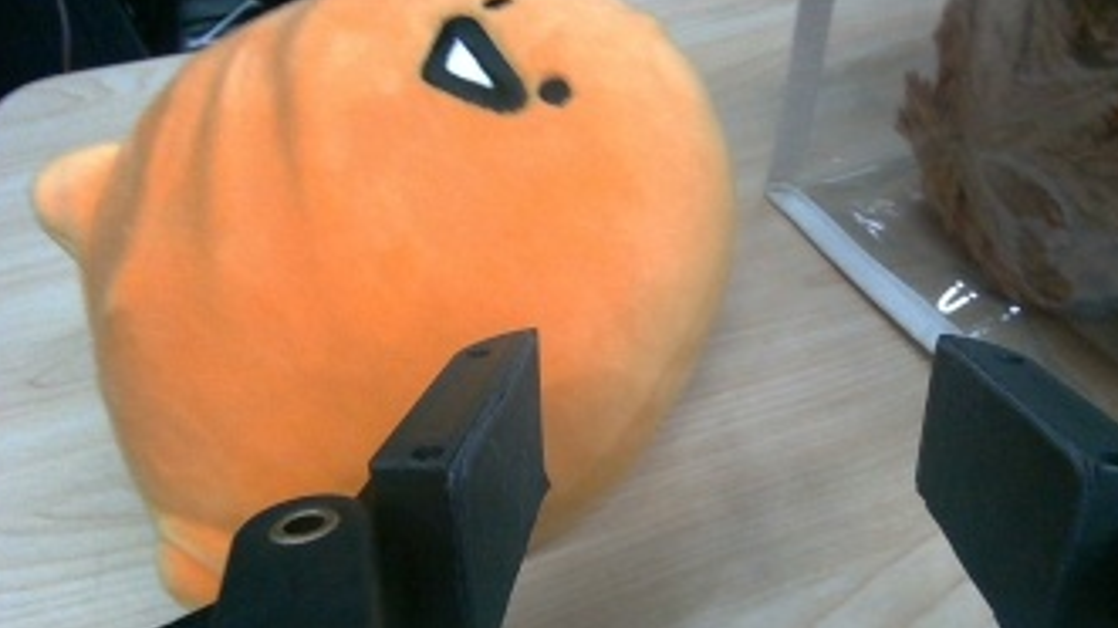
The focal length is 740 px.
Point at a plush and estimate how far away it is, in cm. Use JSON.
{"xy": [359, 214], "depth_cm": 12.2}
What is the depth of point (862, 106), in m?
0.312
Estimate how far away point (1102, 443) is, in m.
0.072
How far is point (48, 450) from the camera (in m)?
0.206
